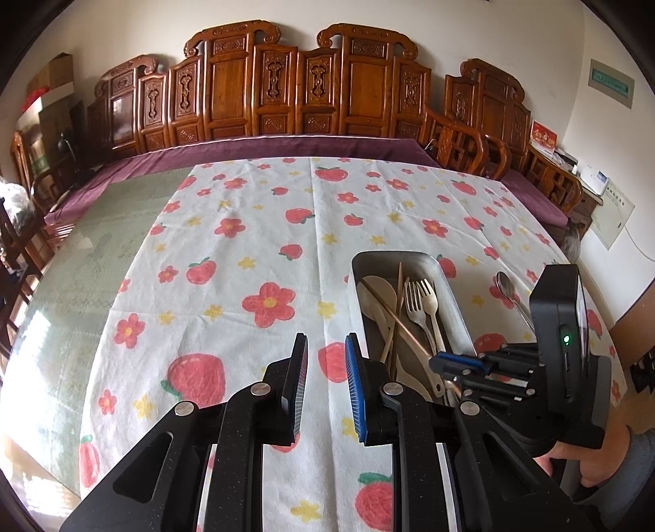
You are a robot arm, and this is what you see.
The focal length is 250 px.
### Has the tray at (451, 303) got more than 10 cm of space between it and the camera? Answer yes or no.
yes

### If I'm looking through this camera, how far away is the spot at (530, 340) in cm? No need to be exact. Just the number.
30

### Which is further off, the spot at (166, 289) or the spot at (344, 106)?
spot at (344, 106)

